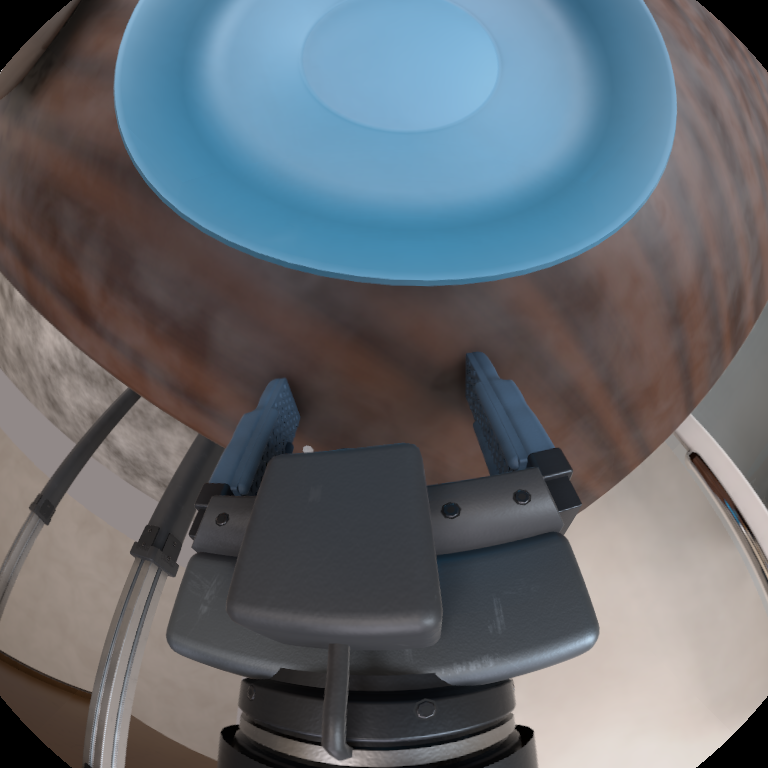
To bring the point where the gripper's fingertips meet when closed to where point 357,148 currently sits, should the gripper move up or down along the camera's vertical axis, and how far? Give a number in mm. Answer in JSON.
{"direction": "up", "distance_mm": 90}

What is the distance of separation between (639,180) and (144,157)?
0.502 ft

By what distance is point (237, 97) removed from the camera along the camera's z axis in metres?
0.066

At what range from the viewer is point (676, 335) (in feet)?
0.454

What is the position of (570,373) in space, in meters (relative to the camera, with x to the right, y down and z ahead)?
(0.112, -0.006, 0.155)

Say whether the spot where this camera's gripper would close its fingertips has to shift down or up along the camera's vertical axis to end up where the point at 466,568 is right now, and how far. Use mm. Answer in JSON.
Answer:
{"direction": "down", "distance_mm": 35}

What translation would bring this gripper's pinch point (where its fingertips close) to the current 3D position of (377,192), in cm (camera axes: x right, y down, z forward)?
(0.1, -7.0, -6.6)

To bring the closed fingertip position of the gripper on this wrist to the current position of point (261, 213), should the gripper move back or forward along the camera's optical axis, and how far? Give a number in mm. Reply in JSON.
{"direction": "back", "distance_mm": 84}

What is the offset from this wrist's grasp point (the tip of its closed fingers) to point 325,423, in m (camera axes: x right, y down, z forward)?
(-0.031, 0.021, 0.013)

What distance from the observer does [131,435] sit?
1482mm

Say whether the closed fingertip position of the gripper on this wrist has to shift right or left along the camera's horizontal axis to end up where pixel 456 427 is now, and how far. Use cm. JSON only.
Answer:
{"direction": "right", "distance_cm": 4.7}

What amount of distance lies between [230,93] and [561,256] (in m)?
0.132

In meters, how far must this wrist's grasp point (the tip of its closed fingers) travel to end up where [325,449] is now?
0.058

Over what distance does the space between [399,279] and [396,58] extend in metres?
0.102

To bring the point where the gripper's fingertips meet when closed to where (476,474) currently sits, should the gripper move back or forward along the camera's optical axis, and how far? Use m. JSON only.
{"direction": "forward", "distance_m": 0.042}

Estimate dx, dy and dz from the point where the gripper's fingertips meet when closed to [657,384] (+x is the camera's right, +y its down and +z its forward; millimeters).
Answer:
(213, -1, 3)

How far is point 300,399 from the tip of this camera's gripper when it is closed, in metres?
0.044

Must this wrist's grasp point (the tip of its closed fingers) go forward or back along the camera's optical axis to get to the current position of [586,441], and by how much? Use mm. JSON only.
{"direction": "forward", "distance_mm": 30}

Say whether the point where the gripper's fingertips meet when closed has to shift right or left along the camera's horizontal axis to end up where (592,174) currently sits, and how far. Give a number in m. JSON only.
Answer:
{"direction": "right", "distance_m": 0.077}

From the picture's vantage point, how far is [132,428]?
144.7 centimetres
